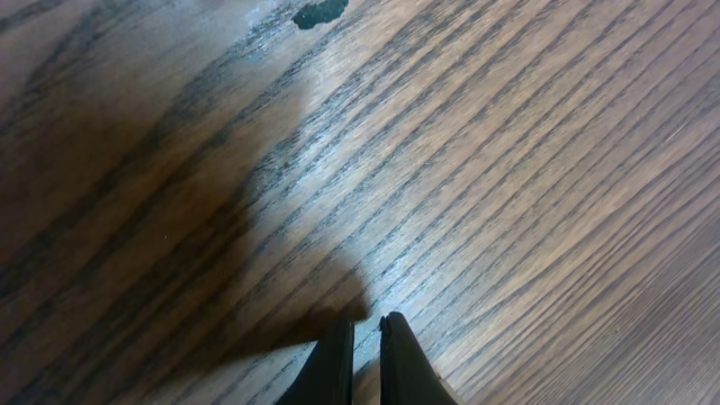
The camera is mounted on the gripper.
Relative to the camera, point x=394, y=65 sits at a depth of 9 cm.
The range from the camera to point x=222, y=216 is 8 cm.
From the viewpoint of this photo, point x=68, y=384 is 8 cm away.
Point x=394, y=65 and point x=555, y=16 sit about 5 cm from each other.
The extra depth of point x=555, y=16 over point x=215, y=225 is 2 cm.
Between point x=215, y=225 and point x=199, y=92, the distance is 3 cm.
